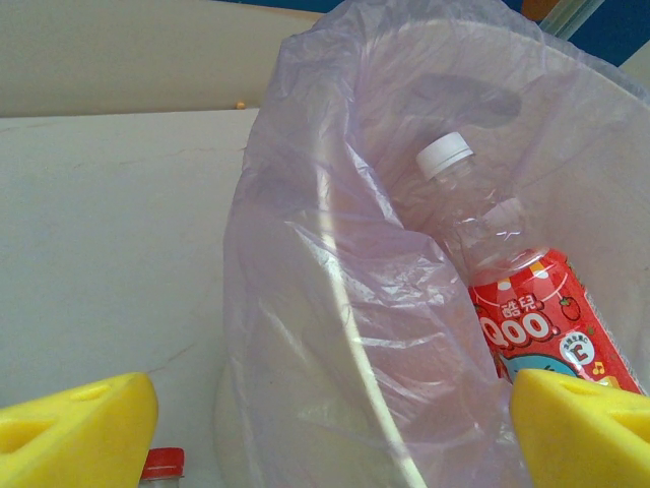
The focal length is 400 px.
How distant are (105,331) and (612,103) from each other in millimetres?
389

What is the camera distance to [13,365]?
0.297 metres

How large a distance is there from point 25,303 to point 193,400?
0.513 feet

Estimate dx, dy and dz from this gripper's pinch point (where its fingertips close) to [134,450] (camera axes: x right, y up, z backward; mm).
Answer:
(-43, -10, 8)

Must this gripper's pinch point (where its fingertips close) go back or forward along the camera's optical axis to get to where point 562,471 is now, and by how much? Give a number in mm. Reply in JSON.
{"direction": "back", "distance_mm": 19}

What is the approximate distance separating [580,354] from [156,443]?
295 mm

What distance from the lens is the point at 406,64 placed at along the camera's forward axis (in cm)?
18.4

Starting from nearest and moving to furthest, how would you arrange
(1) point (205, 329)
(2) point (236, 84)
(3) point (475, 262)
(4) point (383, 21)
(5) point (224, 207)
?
(4) point (383, 21)
(3) point (475, 262)
(1) point (205, 329)
(5) point (224, 207)
(2) point (236, 84)

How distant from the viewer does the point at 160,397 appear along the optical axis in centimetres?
32.2

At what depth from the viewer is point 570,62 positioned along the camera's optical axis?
0.682ft

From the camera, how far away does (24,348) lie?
0.999ft

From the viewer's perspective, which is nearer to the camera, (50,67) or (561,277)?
(561,277)

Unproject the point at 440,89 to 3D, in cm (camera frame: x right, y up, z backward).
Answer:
(6.0, 8.0, -20.7)

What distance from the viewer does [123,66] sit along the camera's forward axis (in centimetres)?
42.6

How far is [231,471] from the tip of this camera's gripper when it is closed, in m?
0.269

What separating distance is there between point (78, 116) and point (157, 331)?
0.852ft

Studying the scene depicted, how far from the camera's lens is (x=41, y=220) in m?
0.358

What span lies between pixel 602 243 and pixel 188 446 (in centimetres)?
33.1

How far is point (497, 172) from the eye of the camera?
10.01 inches

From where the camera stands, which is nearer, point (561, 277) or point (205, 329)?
point (561, 277)

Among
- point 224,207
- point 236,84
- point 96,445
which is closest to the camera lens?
point 96,445

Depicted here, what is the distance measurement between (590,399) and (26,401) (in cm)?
35.4

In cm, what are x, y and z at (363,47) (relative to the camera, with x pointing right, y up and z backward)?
(1.4, 7.3, -14.7)

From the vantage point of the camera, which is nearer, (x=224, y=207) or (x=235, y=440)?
(x=235, y=440)

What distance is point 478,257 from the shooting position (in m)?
0.228

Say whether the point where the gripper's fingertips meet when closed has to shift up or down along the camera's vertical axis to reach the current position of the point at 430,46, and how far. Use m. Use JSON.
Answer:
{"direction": "up", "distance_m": 0.125}

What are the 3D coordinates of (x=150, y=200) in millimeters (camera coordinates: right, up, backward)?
(-180, 44, -409)
